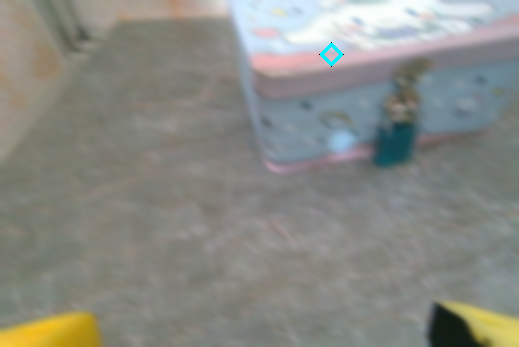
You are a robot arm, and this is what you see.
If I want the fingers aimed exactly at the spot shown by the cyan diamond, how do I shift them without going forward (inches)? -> Right by 1.4 in, up by 2.4 in.
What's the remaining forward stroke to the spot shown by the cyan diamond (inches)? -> Approximately 5.0 in.
